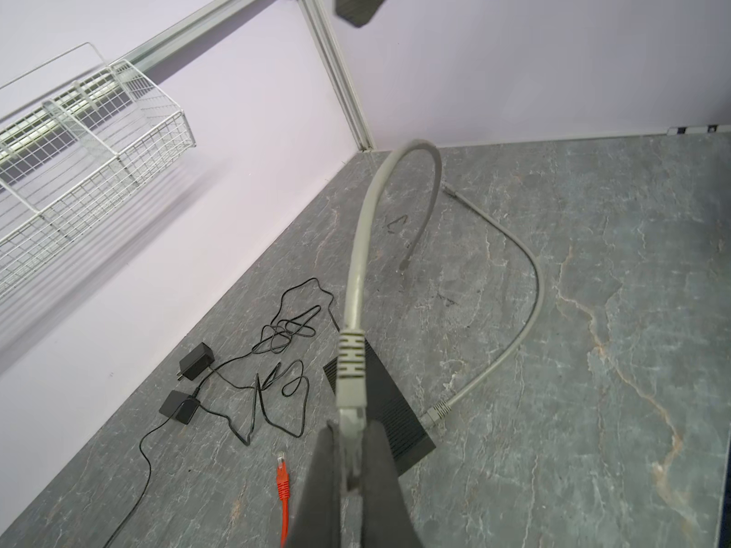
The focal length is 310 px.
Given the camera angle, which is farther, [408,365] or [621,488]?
[408,365]

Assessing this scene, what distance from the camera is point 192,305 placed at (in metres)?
0.635

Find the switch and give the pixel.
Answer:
(394, 412)

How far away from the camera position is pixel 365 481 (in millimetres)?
72

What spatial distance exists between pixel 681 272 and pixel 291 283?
20.53 inches

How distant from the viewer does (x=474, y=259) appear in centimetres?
45.1

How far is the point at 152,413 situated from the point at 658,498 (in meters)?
0.634

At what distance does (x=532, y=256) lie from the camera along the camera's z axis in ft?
1.353

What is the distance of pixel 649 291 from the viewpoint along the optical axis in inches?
13.24

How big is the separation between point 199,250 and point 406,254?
0.437 m

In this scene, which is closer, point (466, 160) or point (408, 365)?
point (408, 365)

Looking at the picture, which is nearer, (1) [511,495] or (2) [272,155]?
(1) [511,495]

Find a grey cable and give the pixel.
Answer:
(374, 199)

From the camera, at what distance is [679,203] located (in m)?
0.387

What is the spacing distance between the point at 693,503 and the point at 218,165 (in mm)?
765

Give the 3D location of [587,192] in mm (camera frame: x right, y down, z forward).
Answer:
(306, -106, 451)

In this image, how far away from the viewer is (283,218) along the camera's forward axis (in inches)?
29.94

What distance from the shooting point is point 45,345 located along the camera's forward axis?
48.0 centimetres

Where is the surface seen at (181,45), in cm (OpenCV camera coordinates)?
(-32.7, -37.7, 51.6)
